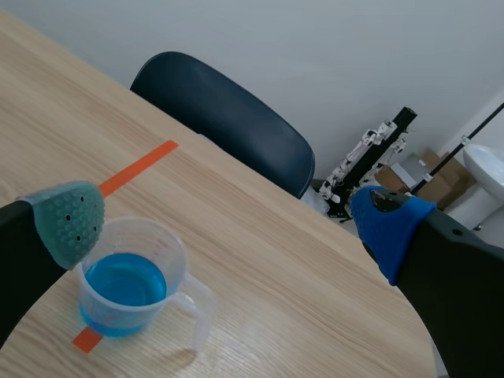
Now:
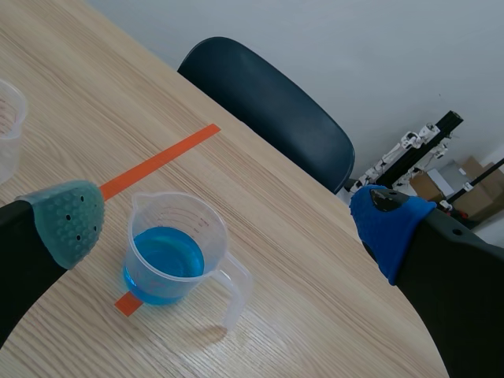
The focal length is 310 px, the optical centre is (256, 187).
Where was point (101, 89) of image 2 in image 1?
[47, 113]
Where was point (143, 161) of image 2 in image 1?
[97, 186]
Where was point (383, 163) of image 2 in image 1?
[347, 162]
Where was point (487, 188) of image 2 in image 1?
[445, 177]
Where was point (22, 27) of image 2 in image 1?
out of view
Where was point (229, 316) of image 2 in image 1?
[198, 338]
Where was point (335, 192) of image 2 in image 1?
[299, 197]
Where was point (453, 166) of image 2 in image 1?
[414, 158]
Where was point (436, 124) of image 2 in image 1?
[393, 121]
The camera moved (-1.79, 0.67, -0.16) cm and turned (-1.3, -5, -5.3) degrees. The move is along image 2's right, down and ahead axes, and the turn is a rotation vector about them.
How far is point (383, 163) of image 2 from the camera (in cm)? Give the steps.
Match in image 1: (347, 162)
Lens distortion: small
With the camera's turn undone = (347, 162) rotated by (1.3, 5, 5.3) degrees = (380, 164)
Parallax in x = 380 - 383 = -3 px, too small to triangulate
Depth ≈ 174.6 cm
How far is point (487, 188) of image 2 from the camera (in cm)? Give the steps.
Match in image 1: (445, 177)
Lens distortion: small
With the camera's turn undone = (445, 177) rotated by (1.3, 5, 5.3) degrees = (485, 189)
Parallax in x = 485 - 487 = -2 px, too small to triangulate
Depth ≈ 199.5 cm
